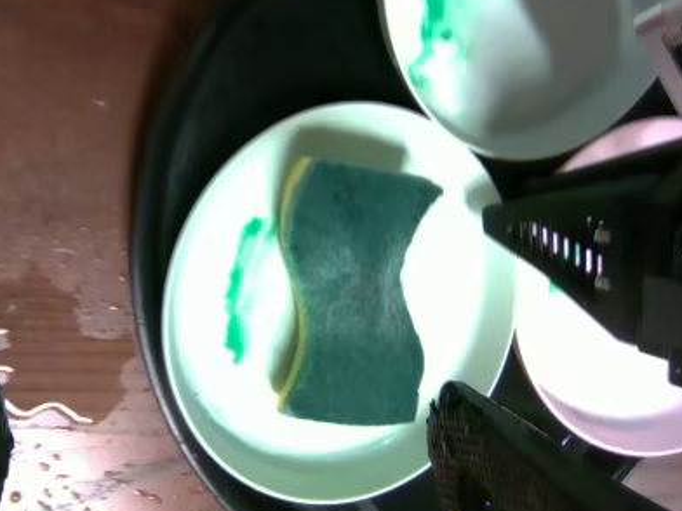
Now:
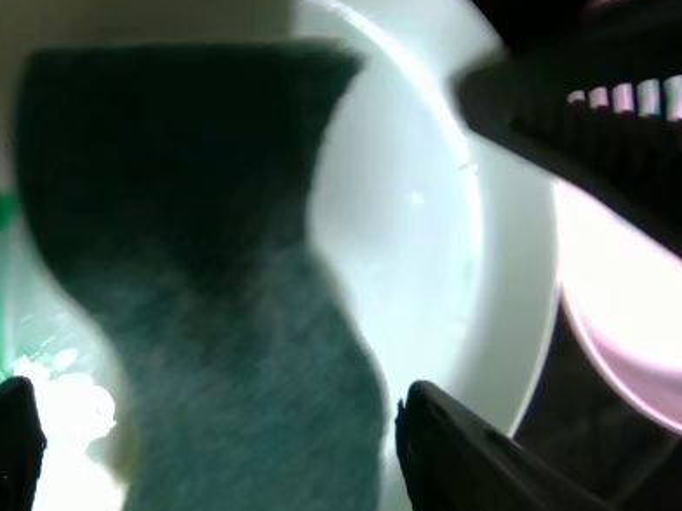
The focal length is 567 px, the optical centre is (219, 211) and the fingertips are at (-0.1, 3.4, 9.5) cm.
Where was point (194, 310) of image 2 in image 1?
[358, 285]
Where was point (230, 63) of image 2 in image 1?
[389, 182]
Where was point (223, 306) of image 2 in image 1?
[371, 286]
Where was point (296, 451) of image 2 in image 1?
[385, 370]
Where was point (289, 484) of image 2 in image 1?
[379, 386]
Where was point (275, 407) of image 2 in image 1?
[382, 343]
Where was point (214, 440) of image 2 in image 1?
[352, 353]
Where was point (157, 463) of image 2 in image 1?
[317, 364]
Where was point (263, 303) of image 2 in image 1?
[384, 291]
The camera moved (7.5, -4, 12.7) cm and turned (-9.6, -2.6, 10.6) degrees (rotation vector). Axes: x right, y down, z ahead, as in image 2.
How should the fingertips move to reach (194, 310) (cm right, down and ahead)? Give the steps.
Match in image 1: (358, 285)
Lens distortion: small
Corrected for the turn = (358, 285) rotated by (9.6, 2.6, -10.6) degrees = (387, 161)
Shift in x = 387 − 194 = 193 px
Pixels from centre = 387 − 219 = 168 px
Depth = (focal length × move right − pixels from centre × move ahead) / shift = (567 × 7.5 − 168 × 12.7) / 193 = (4252.5 − 2133.6) / 193 = 2118.9 / 193 = 11.0 cm
Right of the camera = (x − centre x) × depth / focal length = (194 − 219) × 11.0 / 567 = -0.5 cm
Down from the camera = (y − centre y) × depth / focal length = (310 − 211) × 11.0 / 567 = 1.9 cm
Offset = (right, down, depth) − fingertips = (-0.5, 1.9, 11.0) − (-0.1, 3.4, 9.5) = (-0.4, -1.5, 1.5) cm
Between the fingers? no
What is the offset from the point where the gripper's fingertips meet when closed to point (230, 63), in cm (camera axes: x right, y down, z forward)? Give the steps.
Match in image 1: (389, 182)
Lens distortion: small
Corrected for the turn = (389, 182) rotated by (9.6, 2.6, -10.6) degrees = (405, 49)
Shift in x = 405 − 230 = 175 px
Pixels from centre = 405 − 219 = 186 px
Depth = (focal length × move right − pixels from centre × move ahead) / shift = (567 × 7.5 − 186 × 12.7) / 175 = (4252.5 − 2362.2) / 175 = 1890.3 / 175 = 10.8 cm
Right of the camera = (x − centre x) × depth / focal length = (230 − 219) × 10.8 / 567 = 0.2 cm
Down from the camera = (y − centre y) × depth / focal length = (63 − 211) × 10.8 / 567 = -2.8 cm
Offset = (right, down, depth) − fingertips = (0.2, -2.8, 10.8) − (-0.1, 3.4, 9.5) = (0.3, -6.2, 1.3) cm
Between the fingers? no
